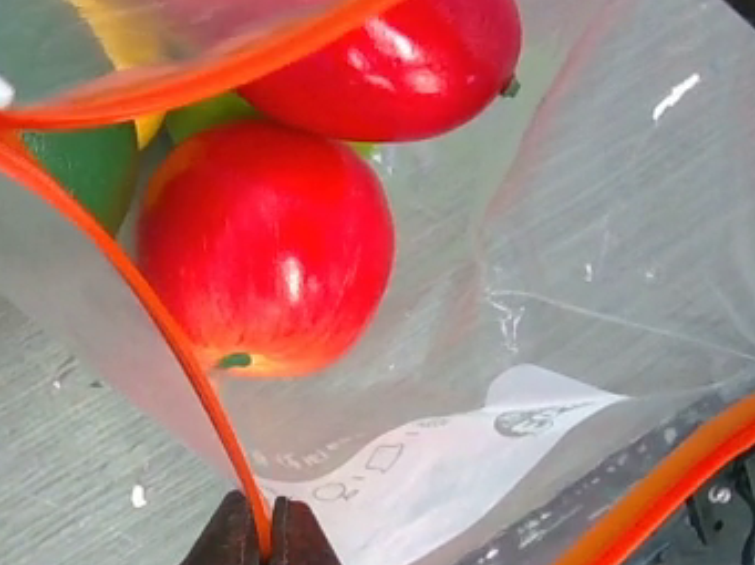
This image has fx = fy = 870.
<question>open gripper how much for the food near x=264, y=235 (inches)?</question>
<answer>3 inches</answer>
